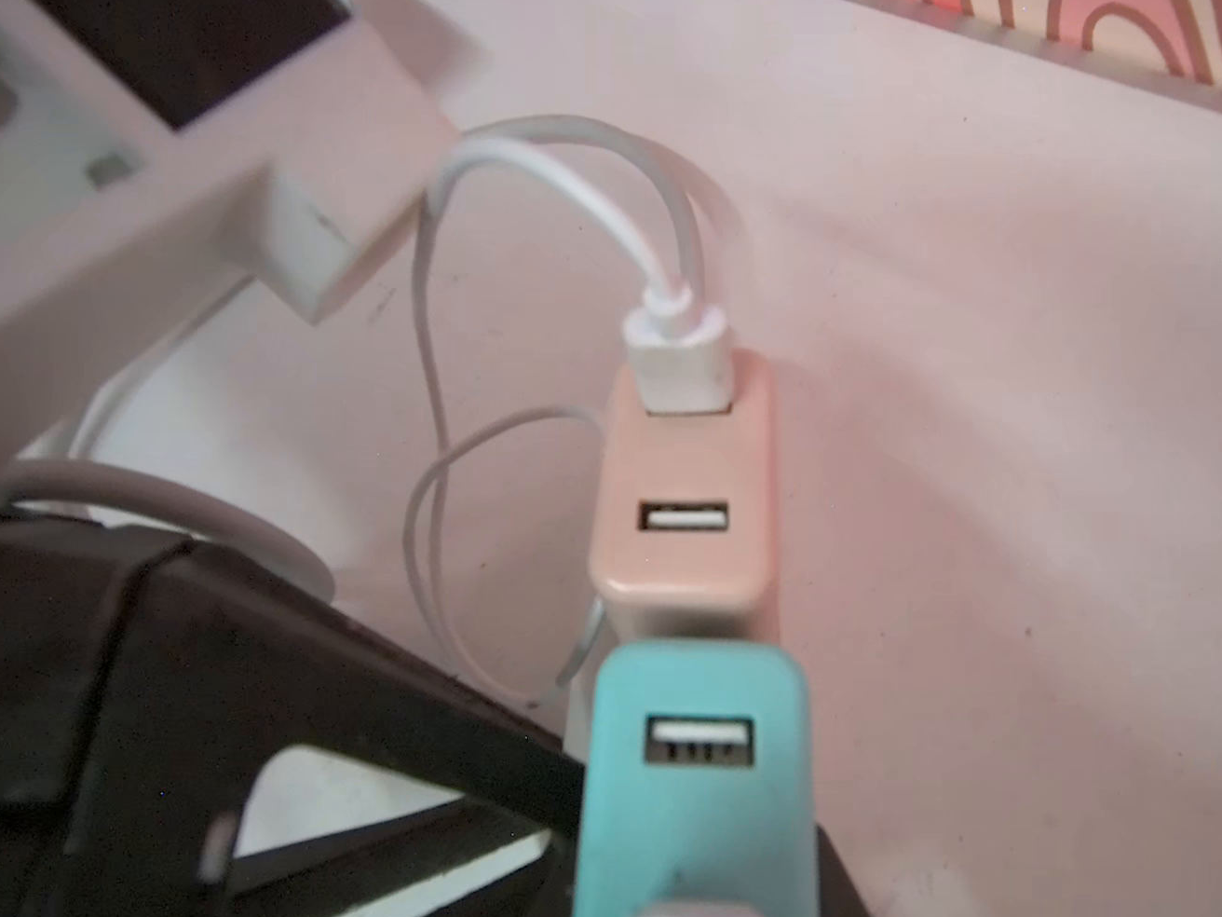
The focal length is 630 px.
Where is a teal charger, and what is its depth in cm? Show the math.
Pixel: (699, 781)
Endpoints: (578, 847), (815, 853)
Size in the image = sqrt((815 - 578)^2 + (853 - 847)^2) = 237 px
Actual size ≈ 2.7 cm
Depth = focal length * actual size / size in the image = 630 * 2.7 / 237 = 7.2 cm
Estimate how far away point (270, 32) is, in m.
0.087
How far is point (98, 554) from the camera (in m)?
0.068
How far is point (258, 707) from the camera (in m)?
0.076
